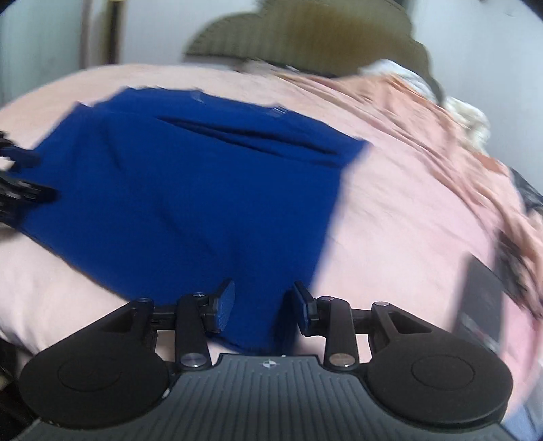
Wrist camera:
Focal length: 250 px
Operator: Checking: how far is the spot at x=173, y=87 from my camera right now? Round it.
Robot: It's 49 centimetres away.
Operator: Give an estimate of the distance between the spot at x=163, y=154 and the spot at x=129, y=312. Round it.
Robot: I'd say 19 centimetres.
Operator: I need to know which is nearer the camera, the spot at x=269, y=332 or the spot at x=350, y=353.
Robot: The spot at x=350, y=353, it seems.
